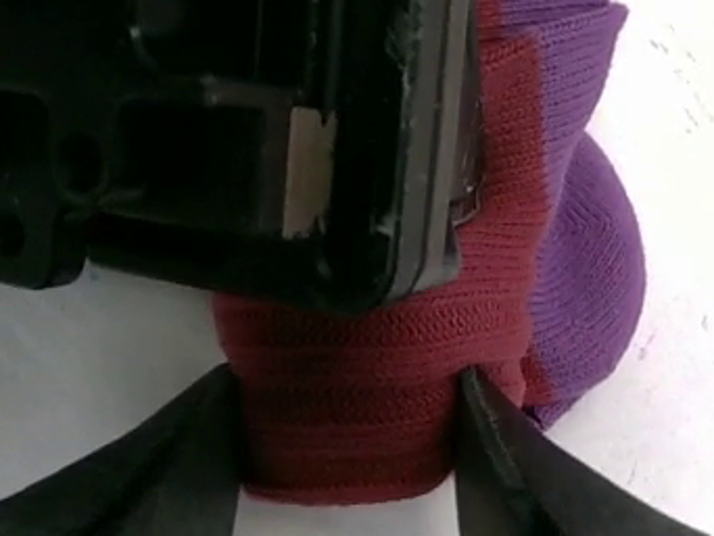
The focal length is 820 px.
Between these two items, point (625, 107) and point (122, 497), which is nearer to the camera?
point (122, 497)

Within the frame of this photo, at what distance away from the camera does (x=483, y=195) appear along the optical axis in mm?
136

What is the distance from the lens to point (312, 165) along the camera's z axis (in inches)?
2.43

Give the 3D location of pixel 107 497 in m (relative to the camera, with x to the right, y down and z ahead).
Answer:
(-0.026, 0.024, 0.087)

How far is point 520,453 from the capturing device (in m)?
0.101

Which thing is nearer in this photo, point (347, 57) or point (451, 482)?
point (347, 57)

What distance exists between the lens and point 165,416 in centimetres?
11.7

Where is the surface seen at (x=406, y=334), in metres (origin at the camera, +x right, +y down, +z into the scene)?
(0.008, 0.011, 0.130)

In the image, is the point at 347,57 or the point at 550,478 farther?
the point at 550,478

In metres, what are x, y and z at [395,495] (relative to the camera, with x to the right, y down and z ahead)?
(0.007, 0.039, 0.139)

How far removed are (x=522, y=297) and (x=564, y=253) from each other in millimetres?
27

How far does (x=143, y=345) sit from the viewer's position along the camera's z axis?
15.9 centimetres

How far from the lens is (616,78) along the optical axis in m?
0.204

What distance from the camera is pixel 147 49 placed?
0.178ft

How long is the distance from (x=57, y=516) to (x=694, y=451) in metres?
0.162

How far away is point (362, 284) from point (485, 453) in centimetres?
4.6

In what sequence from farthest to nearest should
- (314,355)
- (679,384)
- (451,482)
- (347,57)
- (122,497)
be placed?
(679,384) > (451,482) > (314,355) > (122,497) > (347,57)

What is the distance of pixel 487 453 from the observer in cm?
10.3

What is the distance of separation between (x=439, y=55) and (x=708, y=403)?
0.539 ft

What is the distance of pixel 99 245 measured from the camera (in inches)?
2.98

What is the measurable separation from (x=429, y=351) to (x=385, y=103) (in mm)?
75

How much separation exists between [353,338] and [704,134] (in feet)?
0.429

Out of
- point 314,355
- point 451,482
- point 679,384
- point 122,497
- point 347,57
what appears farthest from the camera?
point 679,384
